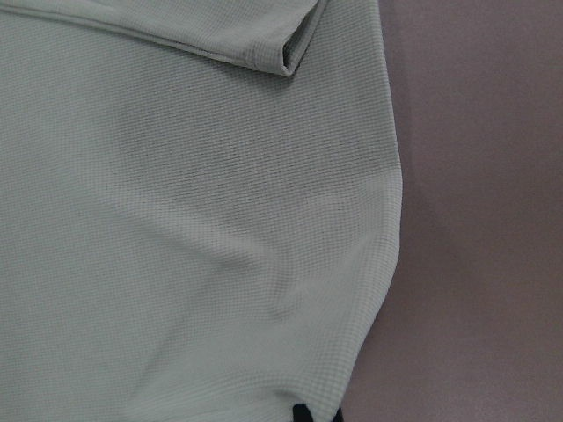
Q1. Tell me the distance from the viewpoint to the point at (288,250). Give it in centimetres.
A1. Around 23.2 centimetres

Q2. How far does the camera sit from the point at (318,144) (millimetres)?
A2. Around 230 millimetres

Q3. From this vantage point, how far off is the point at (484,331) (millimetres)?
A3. Around 218 millimetres

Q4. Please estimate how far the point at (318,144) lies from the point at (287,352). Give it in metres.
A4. Around 0.114 metres

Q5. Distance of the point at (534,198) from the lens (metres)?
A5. Around 0.213 metres

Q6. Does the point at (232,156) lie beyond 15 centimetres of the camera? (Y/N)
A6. Y

